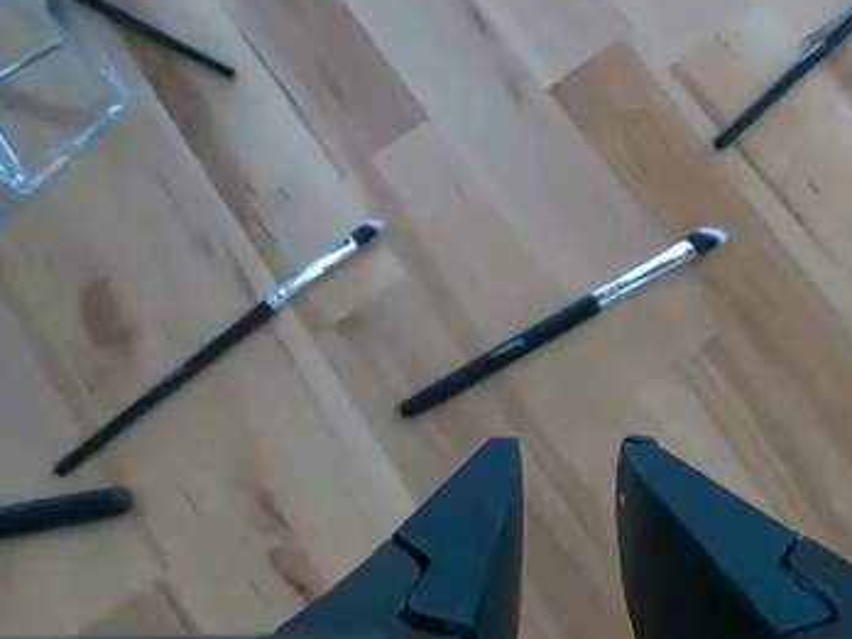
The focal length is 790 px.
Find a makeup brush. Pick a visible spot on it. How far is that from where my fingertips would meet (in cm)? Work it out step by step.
Where the fingertips would meet: at (584, 466), depth ≈ 10.9 cm
Makeup brush: at (703, 241), depth ≈ 29.8 cm
Ahead = object depth − fingertip depth = 29.8 − 10.9 = 18.9 cm
Right of the fingertips ≈ 6.3 cm
Down from the fingertips ≈ -5.3 cm
Distance = √(ahead² + right² + down²) = √(18.9² + 6.3² + (-5.3)²) = 20.6 cm
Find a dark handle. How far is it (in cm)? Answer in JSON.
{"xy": [40, 515], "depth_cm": 29.4}
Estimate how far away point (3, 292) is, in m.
0.321
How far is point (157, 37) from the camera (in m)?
0.337
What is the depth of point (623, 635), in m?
0.274
